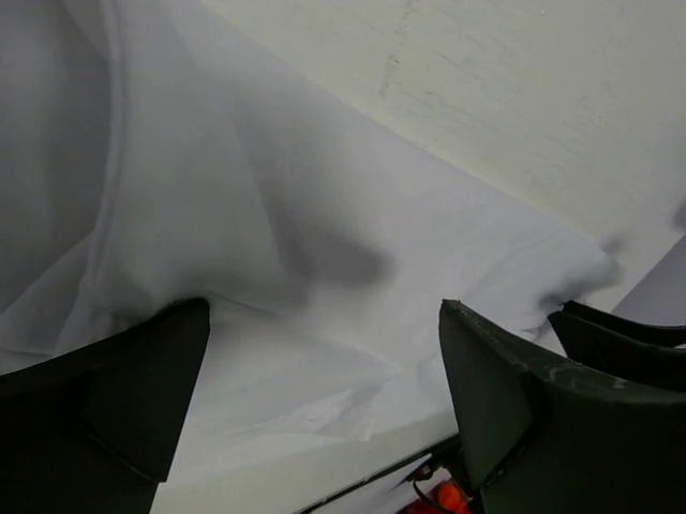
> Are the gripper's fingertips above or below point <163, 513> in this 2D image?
Above.
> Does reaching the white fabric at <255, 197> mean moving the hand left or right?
Left.
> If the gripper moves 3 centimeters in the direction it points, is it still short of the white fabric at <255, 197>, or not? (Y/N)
N.
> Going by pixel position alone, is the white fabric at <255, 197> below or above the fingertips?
Above.
